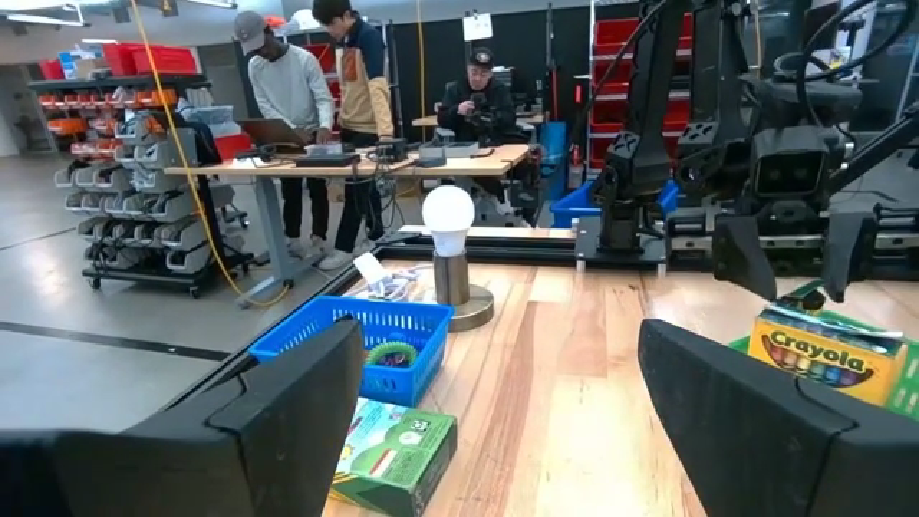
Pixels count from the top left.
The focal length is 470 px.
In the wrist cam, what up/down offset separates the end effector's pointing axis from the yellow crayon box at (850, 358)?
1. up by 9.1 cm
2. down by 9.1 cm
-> 2.
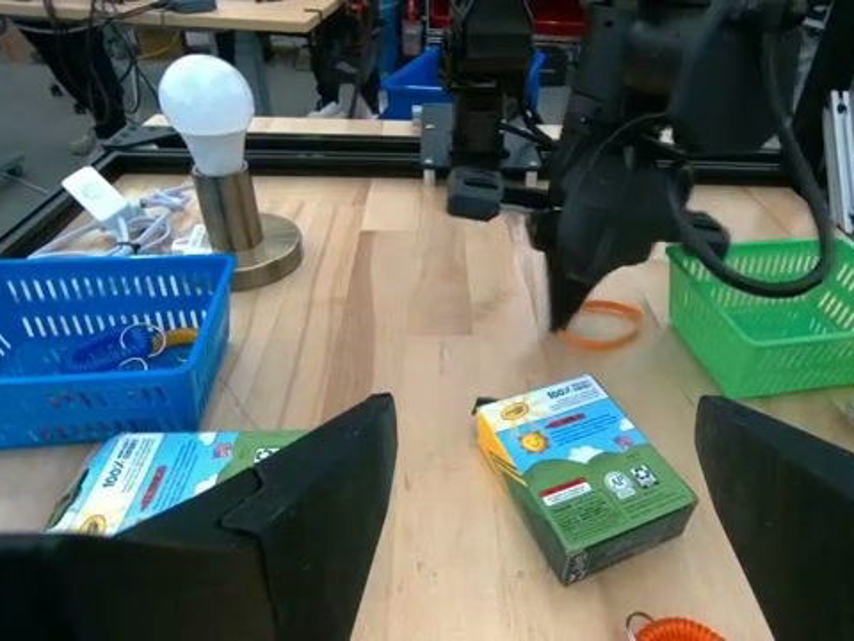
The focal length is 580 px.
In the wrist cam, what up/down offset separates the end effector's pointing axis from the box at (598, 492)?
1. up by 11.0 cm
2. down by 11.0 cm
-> 2.
